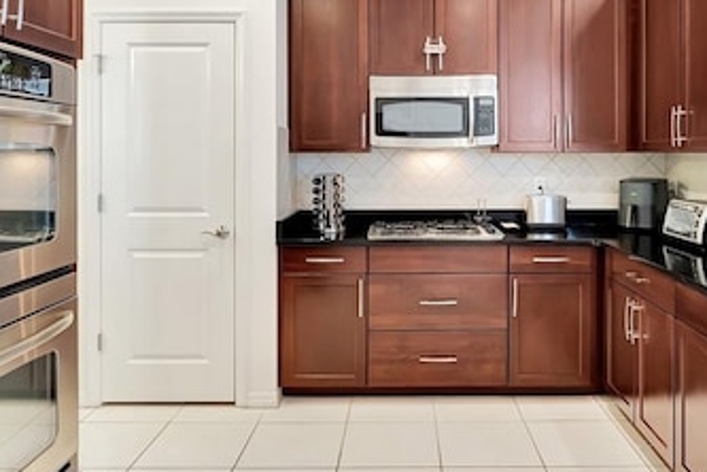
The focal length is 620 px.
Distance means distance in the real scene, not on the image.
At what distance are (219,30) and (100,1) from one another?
0.66 m

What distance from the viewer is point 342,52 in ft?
11.9

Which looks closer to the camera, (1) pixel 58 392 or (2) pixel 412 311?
(1) pixel 58 392

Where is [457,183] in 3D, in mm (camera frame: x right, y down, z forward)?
(686, -349, 4023)

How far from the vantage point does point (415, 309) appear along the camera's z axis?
11.5ft

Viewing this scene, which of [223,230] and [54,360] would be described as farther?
[223,230]

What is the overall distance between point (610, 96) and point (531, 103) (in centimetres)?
48

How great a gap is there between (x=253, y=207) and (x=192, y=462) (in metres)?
1.24

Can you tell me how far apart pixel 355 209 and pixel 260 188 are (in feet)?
2.81

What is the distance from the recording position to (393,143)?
11.8ft

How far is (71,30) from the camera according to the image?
205 cm

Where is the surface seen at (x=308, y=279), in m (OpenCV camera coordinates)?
(-0.23, 0.22, 3.50)

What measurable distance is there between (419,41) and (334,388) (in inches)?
79.6

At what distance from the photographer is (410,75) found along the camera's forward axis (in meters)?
3.57

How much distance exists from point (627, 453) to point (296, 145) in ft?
7.72

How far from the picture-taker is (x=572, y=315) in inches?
135

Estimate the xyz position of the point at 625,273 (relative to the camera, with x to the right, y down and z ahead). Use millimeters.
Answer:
(1362, 179, 3064)

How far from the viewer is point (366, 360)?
3538 mm

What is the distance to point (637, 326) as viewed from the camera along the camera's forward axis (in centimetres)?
291

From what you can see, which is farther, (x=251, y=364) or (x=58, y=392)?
(x=251, y=364)

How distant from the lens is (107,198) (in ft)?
11.5
